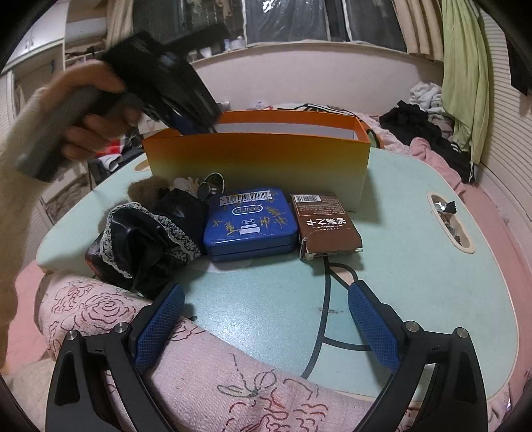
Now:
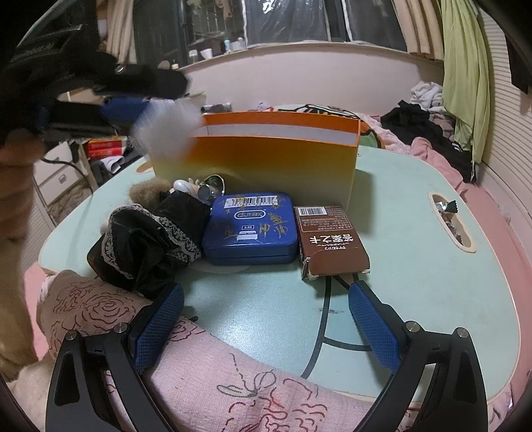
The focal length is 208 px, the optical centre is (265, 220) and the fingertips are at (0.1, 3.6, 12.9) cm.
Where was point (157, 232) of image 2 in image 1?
[156, 231]
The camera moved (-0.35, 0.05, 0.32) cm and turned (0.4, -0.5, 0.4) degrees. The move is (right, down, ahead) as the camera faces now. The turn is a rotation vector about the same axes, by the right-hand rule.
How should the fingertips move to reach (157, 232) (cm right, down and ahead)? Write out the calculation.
In image 1: (156, 231)
Lens distortion: too large to triangulate
Depth ≈ 11.5 cm
Right of the camera ≈ -6.6 cm
Down from the camera ≈ 0.8 cm
Offset = (right, down, depth) − fingertips = (-6.6, 0.8, 11.5) − (0.1, 3.6, 12.9) = (-6.7, -2.8, -1.4) cm
Would closing now pinch that exact spot? no
